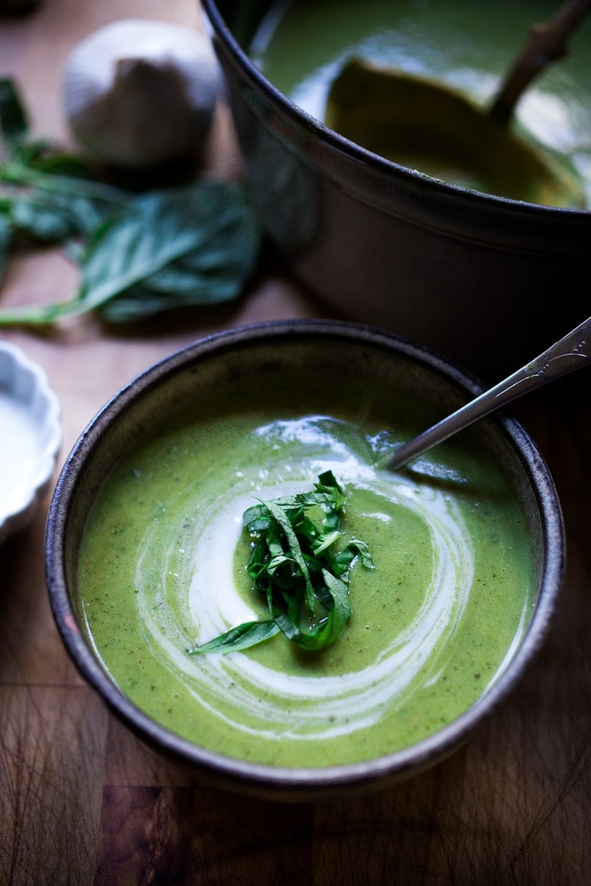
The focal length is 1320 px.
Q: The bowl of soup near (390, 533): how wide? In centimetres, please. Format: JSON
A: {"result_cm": 14.3}
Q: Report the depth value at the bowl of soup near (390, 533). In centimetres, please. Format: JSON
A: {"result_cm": 37.7}
